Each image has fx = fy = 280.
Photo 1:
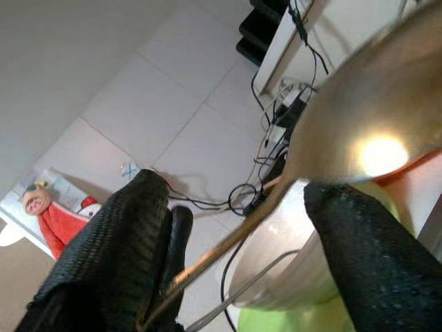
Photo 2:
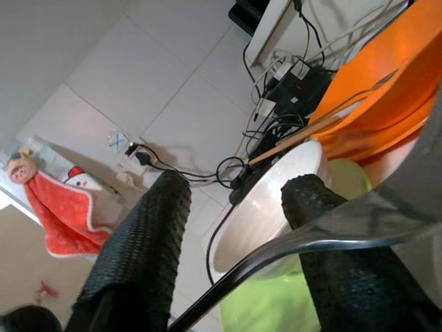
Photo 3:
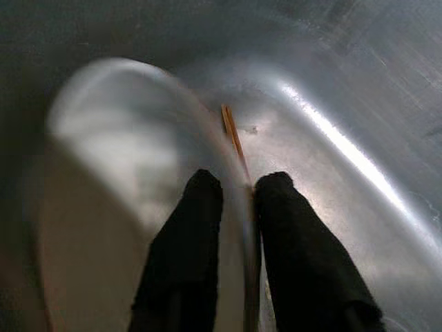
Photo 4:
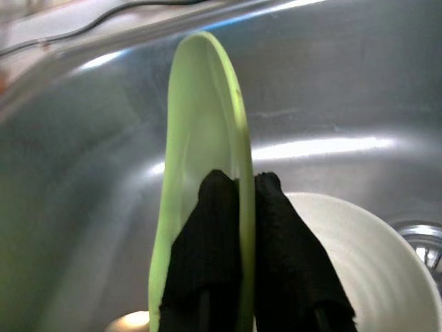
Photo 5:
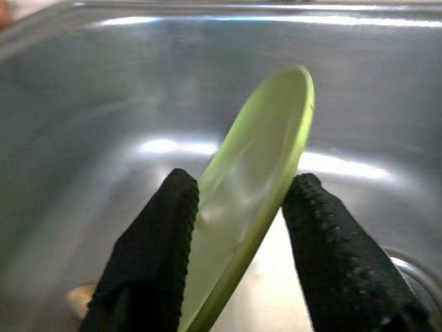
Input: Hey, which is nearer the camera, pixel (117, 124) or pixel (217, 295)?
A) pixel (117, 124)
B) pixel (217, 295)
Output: B)
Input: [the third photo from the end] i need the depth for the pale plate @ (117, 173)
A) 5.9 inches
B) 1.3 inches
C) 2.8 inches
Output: A)
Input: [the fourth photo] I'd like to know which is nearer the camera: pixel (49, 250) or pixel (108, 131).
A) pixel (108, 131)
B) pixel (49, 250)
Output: B)
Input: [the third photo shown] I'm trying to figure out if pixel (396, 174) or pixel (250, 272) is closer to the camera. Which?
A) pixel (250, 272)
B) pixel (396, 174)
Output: A)
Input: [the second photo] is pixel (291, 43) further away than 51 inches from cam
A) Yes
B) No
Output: B)
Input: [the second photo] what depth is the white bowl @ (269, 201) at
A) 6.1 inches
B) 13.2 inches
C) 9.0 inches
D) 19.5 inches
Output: B)
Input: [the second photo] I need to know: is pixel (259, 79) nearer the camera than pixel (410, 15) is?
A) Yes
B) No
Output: B)
